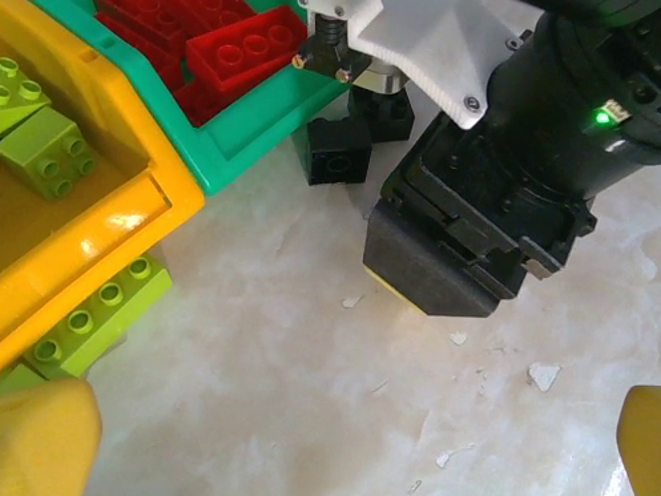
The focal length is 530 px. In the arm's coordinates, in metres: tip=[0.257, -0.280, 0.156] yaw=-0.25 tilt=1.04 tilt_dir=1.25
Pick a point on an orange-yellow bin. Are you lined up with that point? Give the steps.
Orange-yellow bin: pixel (4, 232)
Spot straight below the gripper: (315, 493)
Error right in the picture: about -0.158 m
Error up in the picture: about 0.108 m
Picture right, in the arm's axes = (cos(yaw), sin(yaw)) = (cos(-0.25), sin(-0.25)) = (0.969, -0.247)
Picture up, in the arm's axes = (-sin(yaw), cos(yaw)) = (0.247, 0.969)
Move = error right * picture right + error up * picture up = -0.158 * (0.969, -0.247) + 0.108 * (0.247, 0.969) = (-0.126, 0.144) m
Target = tip + move = (0.257, -0.280) + (-0.126, 0.144) = (0.131, -0.136) m
Length of the move = sqrt((-0.126)^2 + 0.144^2) = 0.191 m
Lined up (within 0.02 m)? 0.191 >= 0.02, so no
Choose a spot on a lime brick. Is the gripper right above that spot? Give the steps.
Lime brick: pixel (80, 338)
Spot straight below the gripper: (315, 493)
Error right in the picture: about -0.101 m
Error up in the picture: about 0.053 m
Picture right, in the arm's axes = (cos(yaw), sin(yaw)) = (cos(-0.25), sin(-0.25)) = (0.969, -0.247)
Picture up, in the arm's axes = (-sin(yaw), cos(yaw)) = (0.247, 0.969)
Move = error right * picture right + error up * picture up = -0.101 * (0.969, -0.247) + 0.053 * (0.247, 0.969) = (-0.085, 0.076) m
Target = tip + move = (0.257, -0.280) + (-0.085, 0.076) = (0.172, -0.204) m
Length of the move = sqrt((-0.085)^2 + 0.076^2) = 0.114 m
Lined up (within 0.02 m)? 0.114 >= 0.02, so no
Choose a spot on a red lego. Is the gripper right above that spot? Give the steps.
Red lego: pixel (205, 3)
Spot straight below the gripper: (315, 493)
Error right in the picture: about -0.078 m
Error up in the picture: about 0.241 m
Picture right, in the arm's axes = (cos(yaw), sin(yaw)) = (cos(-0.25), sin(-0.25)) = (0.969, -0.247)
Picture up, in the arm's axes = (-sin(yaw), cos(yaw)) = (0.247, 0.969)
Move = error right * picture right + error up * picture up = -0.078 * (0.969, -0.247) + 0.241 * (0.247, 0.969) = (-0.016, 0.253) m
Target = tip + move = (0.257, -0.280) + (-0.016, 0.253) = (0.241, -0.027) m
Length of the move = sqrt((-0.016)^2 + 0.253^2) = 0.254 m
Lined up (within 0.02 m)? 0.254 >= 0.02, so no
